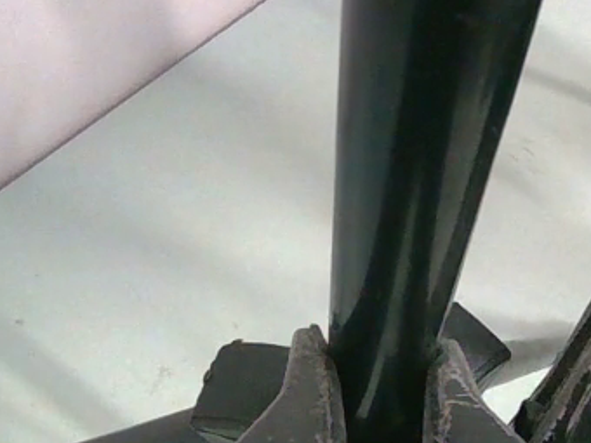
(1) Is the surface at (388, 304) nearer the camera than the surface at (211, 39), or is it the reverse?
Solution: The surface at (388, 304)
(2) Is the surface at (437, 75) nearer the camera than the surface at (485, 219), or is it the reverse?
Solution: The surface at (437, 75)
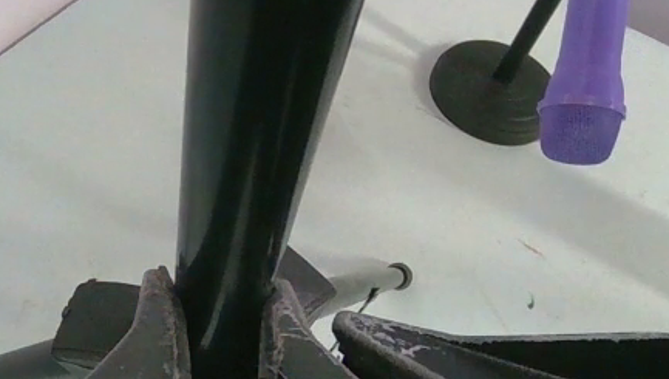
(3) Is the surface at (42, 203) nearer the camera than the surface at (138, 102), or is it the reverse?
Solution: The surface at (42, 203)
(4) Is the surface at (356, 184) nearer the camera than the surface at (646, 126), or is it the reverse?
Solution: The surface at (356, 184)
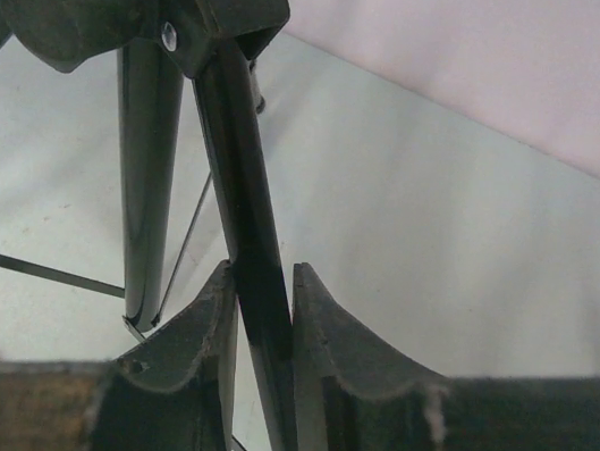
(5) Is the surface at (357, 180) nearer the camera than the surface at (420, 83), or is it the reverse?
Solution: The surface at (357, 180)
